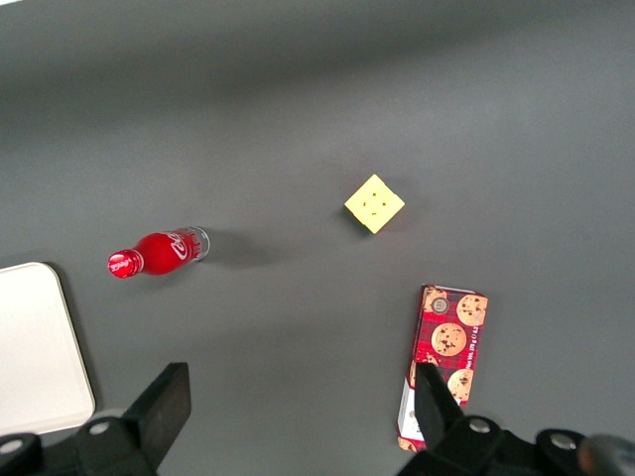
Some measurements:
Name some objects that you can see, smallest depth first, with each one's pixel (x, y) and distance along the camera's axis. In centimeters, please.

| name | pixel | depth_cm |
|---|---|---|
| red bottle | [163, 253] | 44.6 |
| yellow sponge | [374, 203] | 49.9 |
| red cookie box | [448, 328] | 52.6 |
| white tray | [45, 387] | 60.1 |

